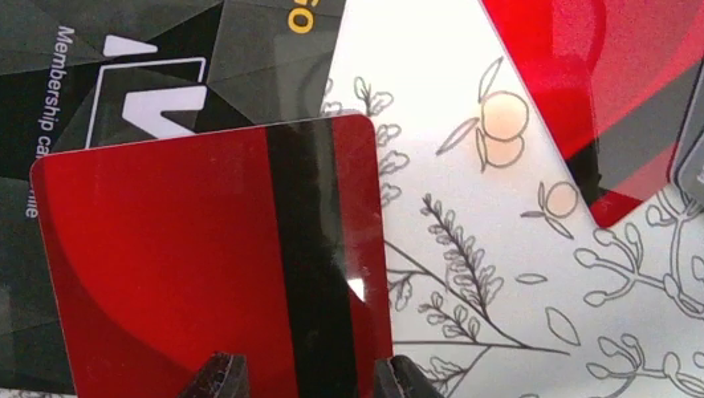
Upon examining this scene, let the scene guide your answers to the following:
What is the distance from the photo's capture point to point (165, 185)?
0.087 metres

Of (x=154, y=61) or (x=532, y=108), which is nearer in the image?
(x=154, y=61)

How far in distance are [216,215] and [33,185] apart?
28mm

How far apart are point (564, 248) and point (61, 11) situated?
96mm

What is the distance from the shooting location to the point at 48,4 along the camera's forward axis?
0.254ft

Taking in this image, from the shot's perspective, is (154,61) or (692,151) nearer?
(154,61)

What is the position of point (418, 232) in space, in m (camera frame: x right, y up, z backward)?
(0.011, -0.006, -0.103)

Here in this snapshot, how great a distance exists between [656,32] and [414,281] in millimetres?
64

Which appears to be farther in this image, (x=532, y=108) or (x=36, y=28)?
(x=532, y=108)

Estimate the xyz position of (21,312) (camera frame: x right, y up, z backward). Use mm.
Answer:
(-51, -18, -85)

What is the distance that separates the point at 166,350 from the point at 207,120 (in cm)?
3.9

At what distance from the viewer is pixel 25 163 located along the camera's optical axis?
8.1 centimetres

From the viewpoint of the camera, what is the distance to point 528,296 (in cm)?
11.3

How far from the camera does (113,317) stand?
0.293ft

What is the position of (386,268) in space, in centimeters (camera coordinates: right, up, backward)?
(0.6, -1.2, -10.3)

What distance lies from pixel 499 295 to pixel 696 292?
4.6 cm

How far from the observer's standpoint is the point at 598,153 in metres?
0.111

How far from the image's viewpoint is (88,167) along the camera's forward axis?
0.274 feet

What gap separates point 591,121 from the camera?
10.9 cm

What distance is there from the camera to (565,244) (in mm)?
113

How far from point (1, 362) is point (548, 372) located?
9.9 cm
